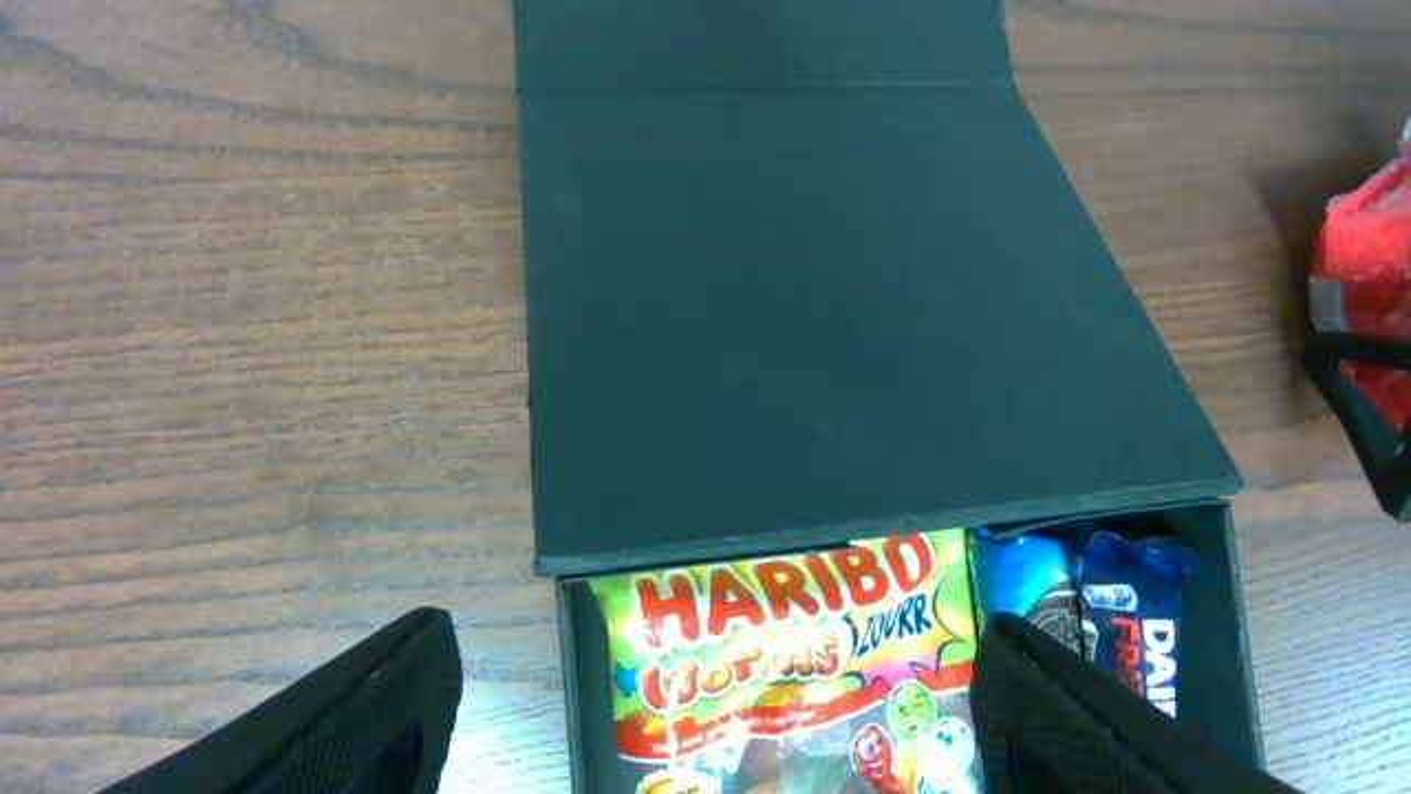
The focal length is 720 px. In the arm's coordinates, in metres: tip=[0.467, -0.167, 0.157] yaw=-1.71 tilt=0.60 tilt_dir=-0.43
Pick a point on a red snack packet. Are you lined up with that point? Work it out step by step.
Red snack packet: pixel (1359, 290)
Going straight down, the gripper lands at: (642, 574)
Offset right in the picture ~ 0.283 m
Offset up in the picture ~ 0.099 m
Picture right, in the arm's axes = (cos(yaw), sin(yaw)) = (cos(-1.71), sin(-1.71)) = (-0.139, -0.990)
Picture up, in the arm's axes = (-sin(yaw), cos(yaw)) = (0.990, -0.139)
Move = offset right * picture right + offset up * picture up = 0.283 * (-0.139, -0.990) + 0.099 * (0.990, -0.139) = (0.059, -0.294) m
Target = tip + move = (0.467, -0.167) + (0.059, -0.294) = (0.526, -0.461) m
Length of the move = sqrt(0.059**2 + (-0.294)**2) = 0.300 m
Lined up (within 0.02 m)? 0.300 >= 0.02, so no
